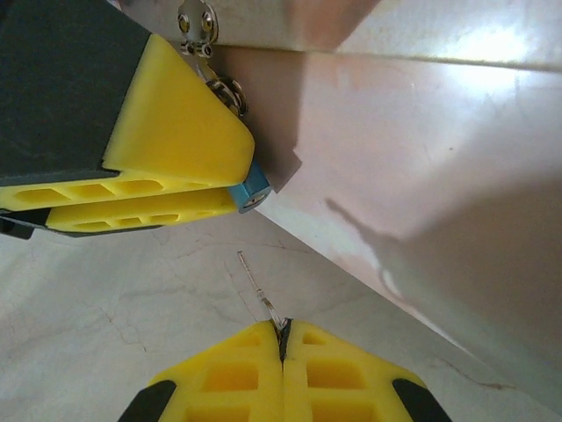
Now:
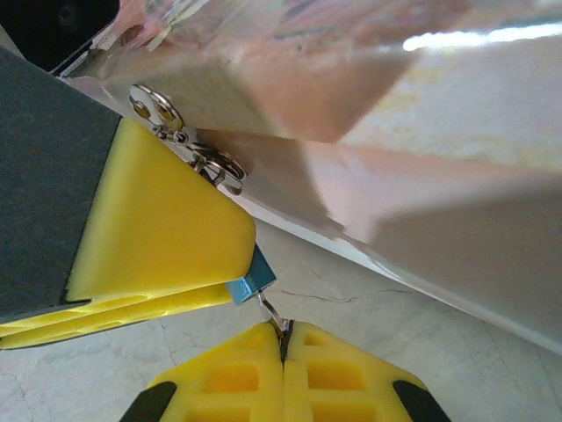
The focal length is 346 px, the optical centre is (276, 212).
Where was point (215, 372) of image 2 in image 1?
on the gripper
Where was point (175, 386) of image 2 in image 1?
on the gripper
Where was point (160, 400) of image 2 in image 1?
on the gripper
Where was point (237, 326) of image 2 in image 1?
[292, 275]
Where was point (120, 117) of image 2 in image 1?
moved
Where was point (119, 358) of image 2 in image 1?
[194, 295]
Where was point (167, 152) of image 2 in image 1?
moved
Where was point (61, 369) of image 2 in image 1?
[142, 303]
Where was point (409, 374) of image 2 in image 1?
on the gripper
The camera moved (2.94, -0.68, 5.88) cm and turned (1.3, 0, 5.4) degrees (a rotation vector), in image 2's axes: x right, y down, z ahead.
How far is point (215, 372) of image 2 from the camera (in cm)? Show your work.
Match in image 1: it moves with the camera, so can't triangulate
Depth by eye ≈ 7.0 cm
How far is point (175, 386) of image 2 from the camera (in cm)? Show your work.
Match in image 1: it moves with the camera, so can't triangulate
Depth by eye ≈ 6.2 cm
